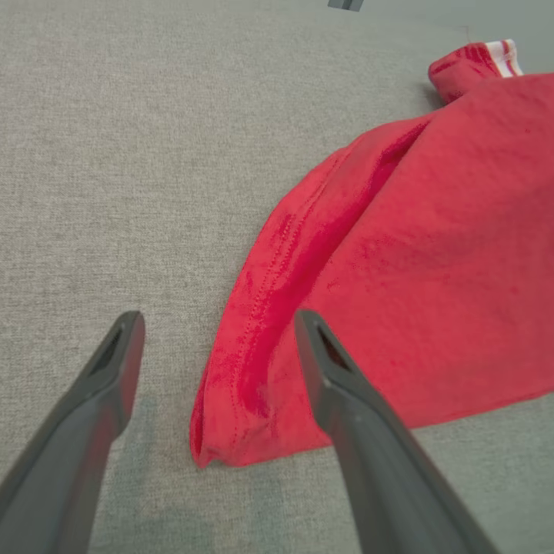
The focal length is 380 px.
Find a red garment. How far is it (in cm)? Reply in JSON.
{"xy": [494, 256], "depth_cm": 17.1}
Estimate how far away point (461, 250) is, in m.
0.167
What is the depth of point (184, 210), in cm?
19.6
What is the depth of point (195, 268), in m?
0.183
